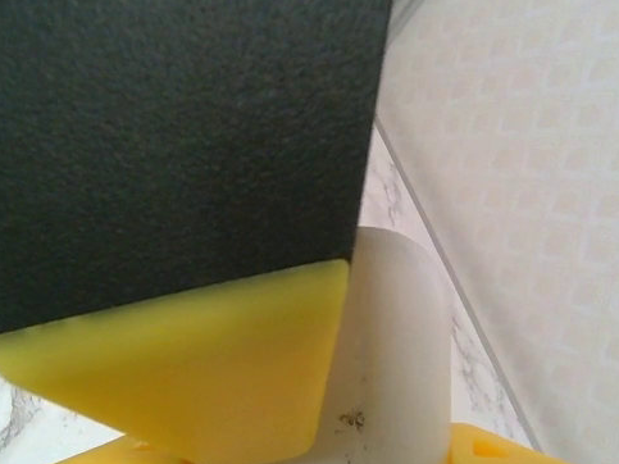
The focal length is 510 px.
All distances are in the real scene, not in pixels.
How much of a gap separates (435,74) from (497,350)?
0.39 metres

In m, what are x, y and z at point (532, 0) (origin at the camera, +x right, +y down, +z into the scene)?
(0.267, -0.277, 0.613)

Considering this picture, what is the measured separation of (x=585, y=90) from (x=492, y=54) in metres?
0.14

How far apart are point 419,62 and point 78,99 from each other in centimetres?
77.9

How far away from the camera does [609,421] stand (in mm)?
502

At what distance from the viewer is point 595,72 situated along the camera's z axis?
1.783 ft

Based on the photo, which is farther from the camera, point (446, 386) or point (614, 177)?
point (614, 177)

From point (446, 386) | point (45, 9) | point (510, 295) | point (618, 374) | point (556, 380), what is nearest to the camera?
point (45, 9)

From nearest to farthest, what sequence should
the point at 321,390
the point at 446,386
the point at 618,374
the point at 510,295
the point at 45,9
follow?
the point at 45,9 < the point at 321,390 < the point at 446,386 < the point at 618,374 < the point at 510,295

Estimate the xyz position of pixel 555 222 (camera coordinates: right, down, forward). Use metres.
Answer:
(0.277, -0.011, 0.565)

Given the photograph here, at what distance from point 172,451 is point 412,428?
0.04 metres

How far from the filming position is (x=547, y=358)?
563mm

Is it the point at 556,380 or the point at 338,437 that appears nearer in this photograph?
the point at 338,437

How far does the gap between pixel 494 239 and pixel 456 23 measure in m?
0.31

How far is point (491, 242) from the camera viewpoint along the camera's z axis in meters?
0.63

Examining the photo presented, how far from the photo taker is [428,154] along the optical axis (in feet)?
2.40

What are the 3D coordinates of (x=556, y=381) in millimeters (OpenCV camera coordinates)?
(276, 167, 551)

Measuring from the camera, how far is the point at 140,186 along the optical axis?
0.05 m

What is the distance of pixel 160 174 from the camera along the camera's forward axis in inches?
1.82

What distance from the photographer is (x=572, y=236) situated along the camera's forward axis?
54.9 centimetres

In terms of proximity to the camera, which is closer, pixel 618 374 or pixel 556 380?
pixel 618 374

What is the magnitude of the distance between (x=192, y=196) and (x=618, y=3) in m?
0.63

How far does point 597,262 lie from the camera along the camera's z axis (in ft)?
1.72
